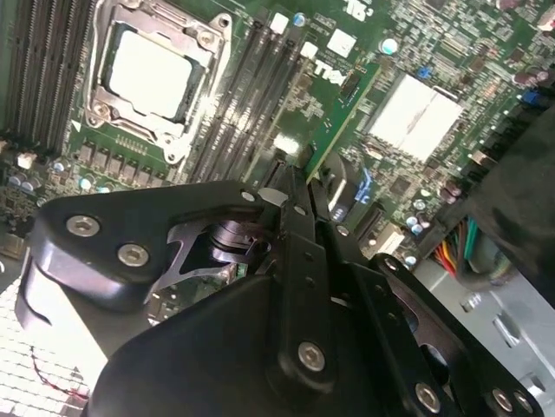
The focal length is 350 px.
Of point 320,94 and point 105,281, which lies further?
point 320,94

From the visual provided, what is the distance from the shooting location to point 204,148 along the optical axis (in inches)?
9.23

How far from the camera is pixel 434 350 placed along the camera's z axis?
100mm

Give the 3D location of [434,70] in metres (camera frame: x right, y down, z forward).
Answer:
(0.097, -0.083, 0.209)

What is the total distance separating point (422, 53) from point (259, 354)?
0.669ft

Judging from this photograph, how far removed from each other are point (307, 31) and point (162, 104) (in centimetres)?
9.9

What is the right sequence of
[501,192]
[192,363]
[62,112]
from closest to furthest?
[192,363] → [501,192] → [62,112]

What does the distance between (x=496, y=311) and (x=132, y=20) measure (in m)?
0.270

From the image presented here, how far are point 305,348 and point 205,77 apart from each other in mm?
186

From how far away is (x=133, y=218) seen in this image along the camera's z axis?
0.271 ft

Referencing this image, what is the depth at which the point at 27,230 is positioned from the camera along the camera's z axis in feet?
0.843

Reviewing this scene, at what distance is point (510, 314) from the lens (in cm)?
19.1

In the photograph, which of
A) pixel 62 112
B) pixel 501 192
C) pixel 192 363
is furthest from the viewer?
pixel 62 112

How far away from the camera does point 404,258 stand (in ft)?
0.883

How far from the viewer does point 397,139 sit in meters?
0.219

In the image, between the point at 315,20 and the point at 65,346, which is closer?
the point at 65,346

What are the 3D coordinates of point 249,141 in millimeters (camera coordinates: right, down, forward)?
(-18, -44, 232)

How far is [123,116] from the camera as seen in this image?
0.728 feet

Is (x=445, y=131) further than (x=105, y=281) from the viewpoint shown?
Yes

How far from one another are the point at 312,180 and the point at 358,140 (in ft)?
0.273

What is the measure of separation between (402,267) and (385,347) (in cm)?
5.6

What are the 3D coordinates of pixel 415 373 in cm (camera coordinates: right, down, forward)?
(2.9, 3.5, 7.1)

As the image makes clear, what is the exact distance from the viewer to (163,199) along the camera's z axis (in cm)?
9.4
